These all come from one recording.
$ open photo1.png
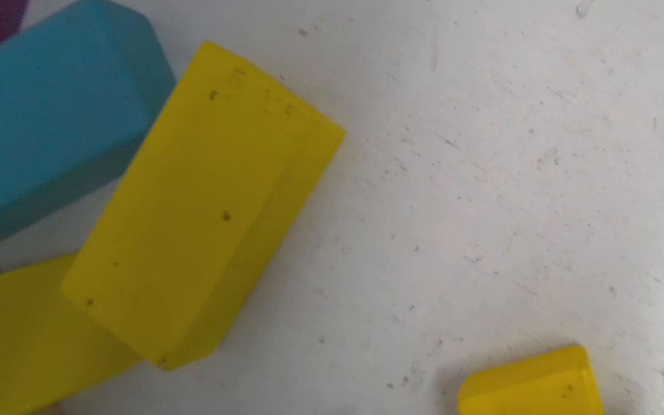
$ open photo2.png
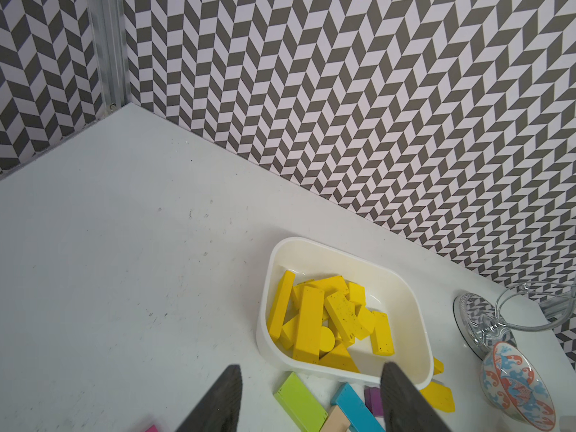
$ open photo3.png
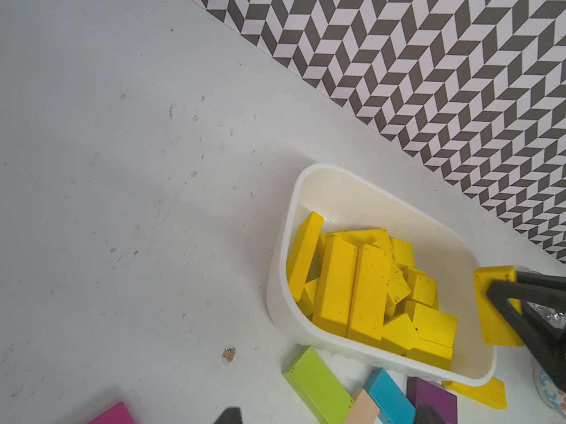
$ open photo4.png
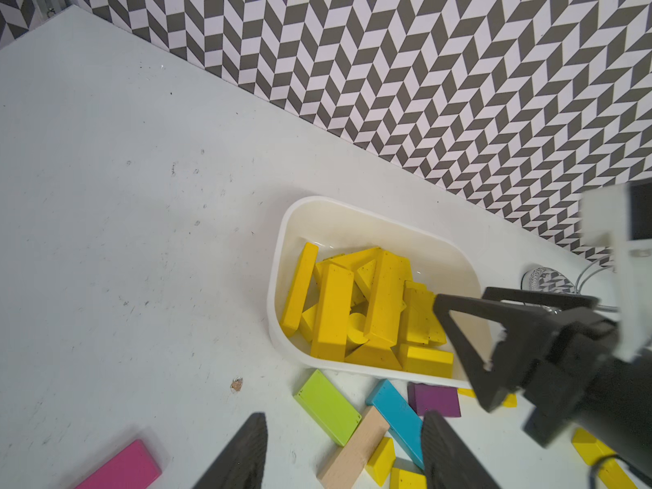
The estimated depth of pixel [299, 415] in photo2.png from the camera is 26.0 cm.
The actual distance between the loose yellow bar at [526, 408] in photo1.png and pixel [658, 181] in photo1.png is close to 5.6 cm.
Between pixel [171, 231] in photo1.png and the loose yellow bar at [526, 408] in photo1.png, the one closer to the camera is the loose yellow bar at [526, 408] in photo1.png.
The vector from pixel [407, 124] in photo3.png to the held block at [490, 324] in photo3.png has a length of 34.3 cm.
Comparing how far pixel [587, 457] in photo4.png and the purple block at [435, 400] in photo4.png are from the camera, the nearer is the purple block at [435, 400] in photo4.png.
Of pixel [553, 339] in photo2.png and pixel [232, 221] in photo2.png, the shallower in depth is pixel [232, 221] in photo2.png.
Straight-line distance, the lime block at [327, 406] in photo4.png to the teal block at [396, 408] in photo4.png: 7.6 cm.
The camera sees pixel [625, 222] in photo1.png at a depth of 9.4 cm.
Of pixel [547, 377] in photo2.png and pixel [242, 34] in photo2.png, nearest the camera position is pixel [242, 34] in photo2.png.
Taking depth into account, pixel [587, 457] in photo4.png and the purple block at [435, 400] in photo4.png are 25.1 cm apart.
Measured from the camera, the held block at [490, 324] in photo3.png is 22.2 cm away.
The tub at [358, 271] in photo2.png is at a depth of 39.1 cm.
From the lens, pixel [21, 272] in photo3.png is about 21.5 cm away.
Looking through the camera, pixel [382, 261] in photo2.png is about 50.7 cm away.
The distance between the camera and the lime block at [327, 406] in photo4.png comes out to 24.7 cm.
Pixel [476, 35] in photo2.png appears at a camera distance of 35.3 cm.
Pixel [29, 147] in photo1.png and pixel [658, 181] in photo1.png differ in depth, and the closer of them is pixel [658, 181] in photo1.png.
